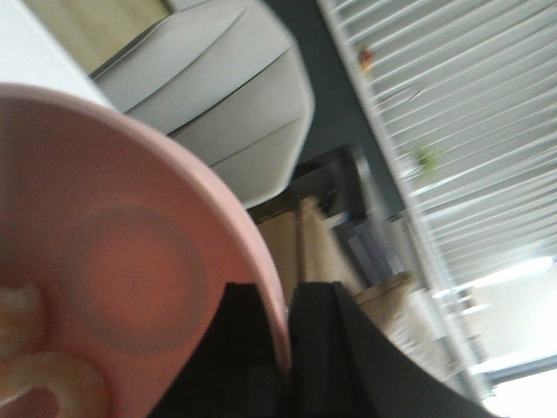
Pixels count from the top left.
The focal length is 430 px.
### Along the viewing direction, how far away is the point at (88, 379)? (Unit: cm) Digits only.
16.2

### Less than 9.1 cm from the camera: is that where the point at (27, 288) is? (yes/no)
No.

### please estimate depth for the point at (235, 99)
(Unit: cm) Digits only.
105.7

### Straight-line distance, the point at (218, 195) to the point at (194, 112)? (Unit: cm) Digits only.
99.2

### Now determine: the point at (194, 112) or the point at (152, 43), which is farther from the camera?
point at (194, 112)

